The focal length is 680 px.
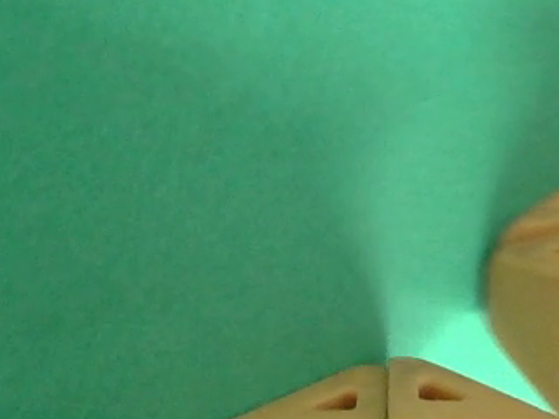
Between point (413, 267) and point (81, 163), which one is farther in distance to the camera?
point (413, 267)

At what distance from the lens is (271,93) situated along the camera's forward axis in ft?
0.22

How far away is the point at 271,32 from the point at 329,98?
1.1 centimetres

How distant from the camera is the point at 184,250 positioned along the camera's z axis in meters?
0.07

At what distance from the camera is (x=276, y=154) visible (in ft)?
0.23

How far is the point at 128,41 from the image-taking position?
59 millimetres

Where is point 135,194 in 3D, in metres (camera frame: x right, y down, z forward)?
(-0.013, -0.001, 0.065)

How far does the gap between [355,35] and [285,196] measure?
19 millimetres

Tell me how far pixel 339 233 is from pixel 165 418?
0.090 ft

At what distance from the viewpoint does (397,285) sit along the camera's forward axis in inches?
3.62

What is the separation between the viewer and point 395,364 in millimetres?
90

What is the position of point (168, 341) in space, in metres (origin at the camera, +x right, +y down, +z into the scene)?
(-0.011, 0.013, 0.073)

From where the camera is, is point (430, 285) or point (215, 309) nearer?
point (215, 309)

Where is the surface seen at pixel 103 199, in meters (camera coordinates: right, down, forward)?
(-0.015, -0.001, 0.063)

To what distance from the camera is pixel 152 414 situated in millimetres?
75

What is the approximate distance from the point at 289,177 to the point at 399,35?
0.066 ft

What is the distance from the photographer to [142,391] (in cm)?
7.3

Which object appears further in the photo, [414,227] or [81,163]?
[414,227]

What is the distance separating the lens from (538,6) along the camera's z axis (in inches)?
3.28
